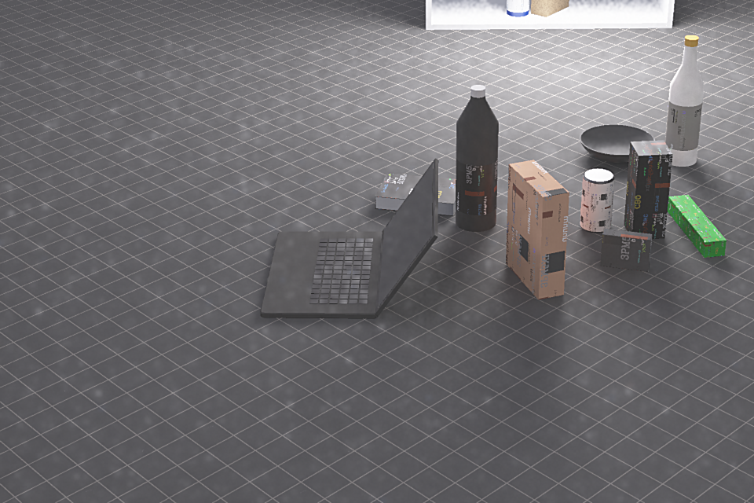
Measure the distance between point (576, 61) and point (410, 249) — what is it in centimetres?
135.6

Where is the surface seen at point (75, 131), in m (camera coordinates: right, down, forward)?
(-0.753, -0.299, 3.404)

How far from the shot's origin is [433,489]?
7.058 ft

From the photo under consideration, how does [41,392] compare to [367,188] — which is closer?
[41,392]

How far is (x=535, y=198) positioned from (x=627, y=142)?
2.496 feet

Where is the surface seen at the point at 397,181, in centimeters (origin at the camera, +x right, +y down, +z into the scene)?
(4.7, -15.6, 304.9)

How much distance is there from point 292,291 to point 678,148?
3.383 ft

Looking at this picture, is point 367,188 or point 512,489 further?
point 367,188

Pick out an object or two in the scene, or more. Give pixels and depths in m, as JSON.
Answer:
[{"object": "laptop", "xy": [352, 262], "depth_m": 2.769}, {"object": "can", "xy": [597, 200], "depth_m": 2.844}]

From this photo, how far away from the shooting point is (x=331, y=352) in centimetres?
250.1

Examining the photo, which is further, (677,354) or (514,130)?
(514,130)

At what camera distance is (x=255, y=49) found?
3.886 metres

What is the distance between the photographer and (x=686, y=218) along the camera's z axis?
2855 mm

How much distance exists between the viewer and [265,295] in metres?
2.663

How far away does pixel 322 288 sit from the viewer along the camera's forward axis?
2.681 meters

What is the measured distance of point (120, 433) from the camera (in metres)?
2.296

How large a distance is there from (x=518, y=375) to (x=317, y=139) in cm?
110.8

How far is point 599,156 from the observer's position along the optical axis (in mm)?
3151
